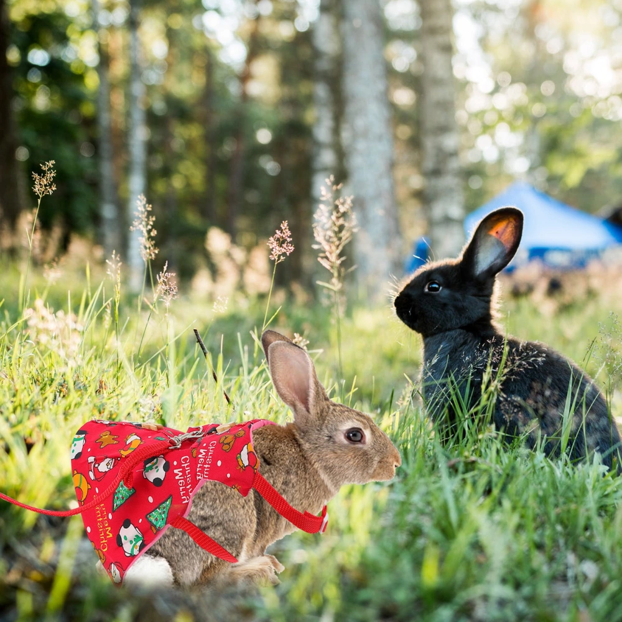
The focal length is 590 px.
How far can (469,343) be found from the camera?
3148 mm

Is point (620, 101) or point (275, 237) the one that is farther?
point (620, 101)

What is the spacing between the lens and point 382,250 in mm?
9117

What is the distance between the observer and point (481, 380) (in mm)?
2912

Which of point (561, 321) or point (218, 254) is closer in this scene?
point (218, 254)

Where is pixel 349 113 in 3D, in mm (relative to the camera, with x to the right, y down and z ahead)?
(618, -3191, 9461)

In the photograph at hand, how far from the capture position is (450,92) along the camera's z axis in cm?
972

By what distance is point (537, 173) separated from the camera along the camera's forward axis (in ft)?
96.4

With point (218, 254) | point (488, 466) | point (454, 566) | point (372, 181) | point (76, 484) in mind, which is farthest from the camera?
point (372, 181)

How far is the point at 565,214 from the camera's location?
15695 millimetres

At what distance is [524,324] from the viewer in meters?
6.48

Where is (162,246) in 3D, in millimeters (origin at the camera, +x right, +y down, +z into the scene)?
(-6236, -2706, 24609)

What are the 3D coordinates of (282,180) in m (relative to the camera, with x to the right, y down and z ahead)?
(-1.33, -6.01, 26.86)

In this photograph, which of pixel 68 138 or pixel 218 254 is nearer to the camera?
pixel 218 254

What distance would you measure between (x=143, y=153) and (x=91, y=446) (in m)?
13.0

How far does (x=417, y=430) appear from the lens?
8.27 ft

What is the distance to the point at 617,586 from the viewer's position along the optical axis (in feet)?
5.27

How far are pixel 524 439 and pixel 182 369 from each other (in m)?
1.89

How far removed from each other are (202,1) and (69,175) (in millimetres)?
7194

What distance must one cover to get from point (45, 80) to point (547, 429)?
16085mm

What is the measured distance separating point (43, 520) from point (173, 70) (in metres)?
23.5

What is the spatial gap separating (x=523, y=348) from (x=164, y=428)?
6.02ft

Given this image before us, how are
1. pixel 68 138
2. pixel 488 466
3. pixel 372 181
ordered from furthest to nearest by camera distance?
pixel 68 138
pixel 372 181
pixel 488 466
